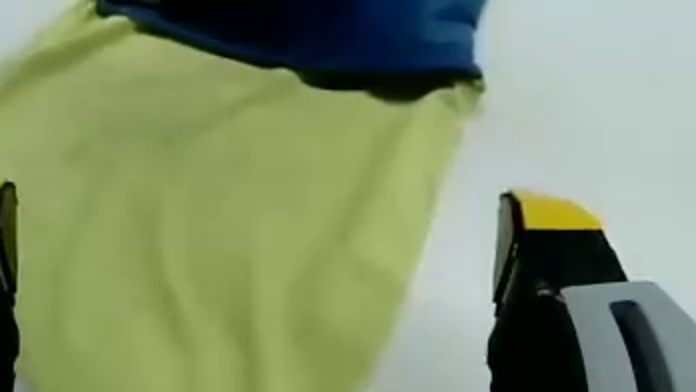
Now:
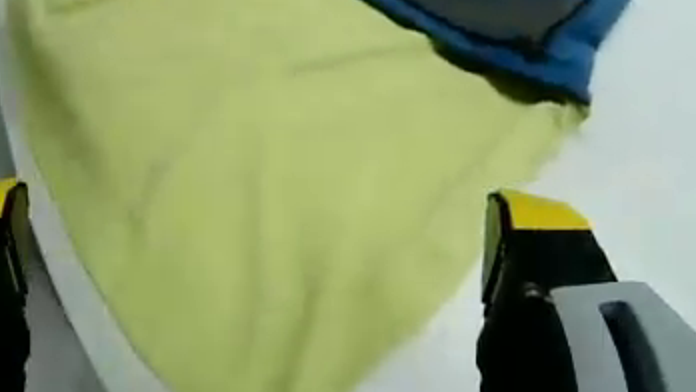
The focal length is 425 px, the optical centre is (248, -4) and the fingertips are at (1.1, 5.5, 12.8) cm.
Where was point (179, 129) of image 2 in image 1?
[74, 220]
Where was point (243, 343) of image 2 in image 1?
out of view
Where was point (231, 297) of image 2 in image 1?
[166, 370]
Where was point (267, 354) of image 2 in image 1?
out of view
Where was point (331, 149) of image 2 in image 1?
[223, 202]
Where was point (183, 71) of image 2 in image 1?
[65, 166]
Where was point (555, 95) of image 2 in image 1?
[441, 80]
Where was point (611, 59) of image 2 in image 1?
[492, 34]
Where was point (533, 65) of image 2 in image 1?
[411, 60]
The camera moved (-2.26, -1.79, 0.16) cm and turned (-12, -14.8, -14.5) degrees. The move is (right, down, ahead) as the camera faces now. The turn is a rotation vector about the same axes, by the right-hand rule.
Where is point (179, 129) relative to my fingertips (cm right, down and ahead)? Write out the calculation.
In image 1: (74, 220)
Lens distortion: too large to triangulate
Depth ≈ 22.5 cm
Right of the camera ≈ -3.8 cm
Down from the camera ≈ 7.3 cm
From the fingertips = (right, down, depth) − fingertips = (-3.8, 7.3, 22.5) − (1.1, 5.5, 12.8) = (-4.9, 1.8, 9.7) cm
Is that point where the fingertips would close? no
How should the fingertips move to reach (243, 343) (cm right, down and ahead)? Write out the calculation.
In image 1: out of view, so can't triangulate
Depth ≈ 13.4 cm
Right of the camera ≈ -0.2 cm
Down from the camera ≈ 14.5 cm
From the fingertips = (right, down, depth) − fingertips = (-0.2, 14.5, 13.4) − (1.1, 5.5, 12.8) = (-1.3, 9.0, 0.6) cm
Is that point where the fingertips would close? no
